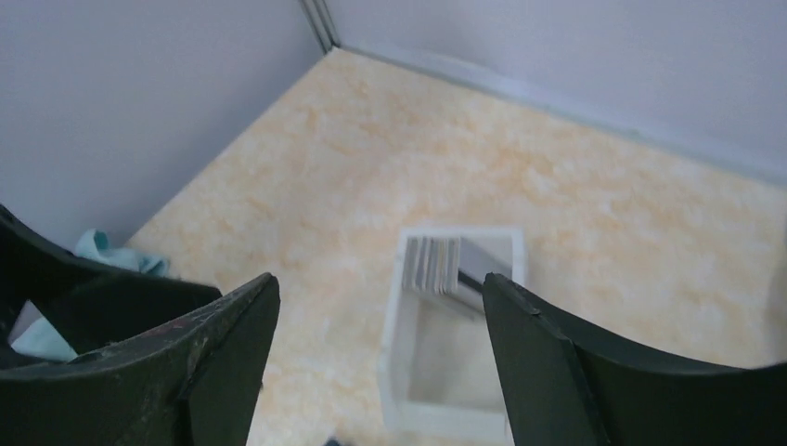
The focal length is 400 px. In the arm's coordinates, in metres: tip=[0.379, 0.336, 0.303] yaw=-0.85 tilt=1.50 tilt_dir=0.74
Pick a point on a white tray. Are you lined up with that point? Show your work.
White tray: at (441, 394)
Spot straight below the gripper: (452, 411)
Gap right in the image ≈ -0.014 m
Gap up in the image ≈ 0.024 m
Image right, in the arm's axes = (cos(yaw), sin(yaw)) = (cos(-0.85), sin(-0.85)) = (0.660, -0.751)
Image up, in the arm's axes = (-sin(yaw), cos(yaw)) = (0.751, 0.660)
Move = gap right × image right + gap up × image up = -0.014 × (0.660, -0.751) + 0.024 × (0.751, 0.660) = (0.009, 0.026) m
Target = tip + move = (0.379, 0.336) + (0.009, 0.026) = (0.388, 0.362) m
Distance to move = √(0.009² + 0.026²) = 0.028 m
Lined up (within 0.02 m)? 0.028 ≥ 0.02, so no
